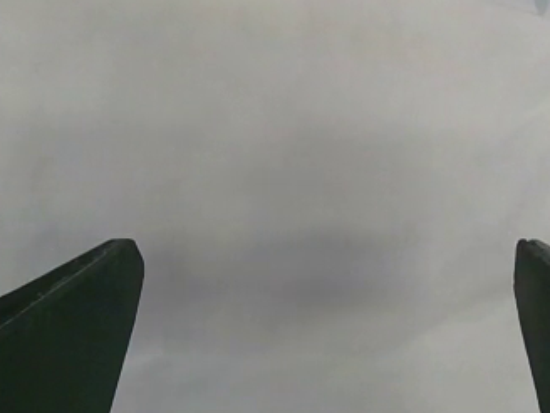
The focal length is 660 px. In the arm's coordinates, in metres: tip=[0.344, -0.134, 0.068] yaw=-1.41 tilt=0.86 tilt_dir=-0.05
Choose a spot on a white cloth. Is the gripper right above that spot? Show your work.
White cloth: pixel (326, 145)
Going straight down, the gripper lands at: (289, 223)
Gap right in the image ≈ 0.011 m
Gap up in the image ≈ 0.024 m
Image right, in the arm's axes = (cos(yaw), sin(yaw)) = (cos(-1.41), sin(-1.41)) = (0.160, -0.987)
Image up, in the arm's axes = (-sin(yaw), cos(yaw)) = (0.987, 0.160)
Move = gap right × image right + gap up × image up = 0.011 × (0.160, -0.987) + 0.024 × (0.987, 0.160) = (0.025, -0.007) m
New position = tip + move = (0.344, -0.134) + (0.025, -0.007) = (0.369, -0.141) m
Distance to move = √(0.025² + (-0.007)²) = 0.026 m
Lined up (within 0.02 m)? 0.026 ≥ 0.02, so no
